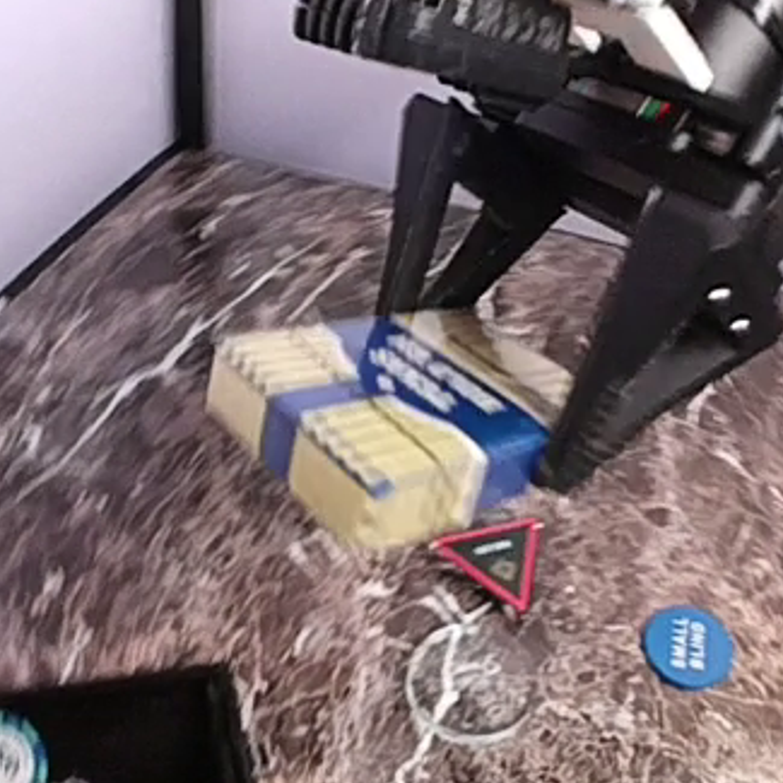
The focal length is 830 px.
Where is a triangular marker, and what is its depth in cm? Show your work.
Position in the image: (495, 555)
Edge pixels: (440, 554), (533, 567)
Apparent size = √((533 - 440)² + (567 - 554)²) = 94 px
True size ≈ 4.8 cm
Depth = focal length × true size / apparent size = 830 × 4.8 / 94 = 42.4 cm
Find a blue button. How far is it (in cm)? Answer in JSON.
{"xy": [687, 644], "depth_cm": 39.1}
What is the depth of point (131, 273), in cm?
58.4
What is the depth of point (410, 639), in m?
0.385
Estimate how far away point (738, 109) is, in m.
0.172
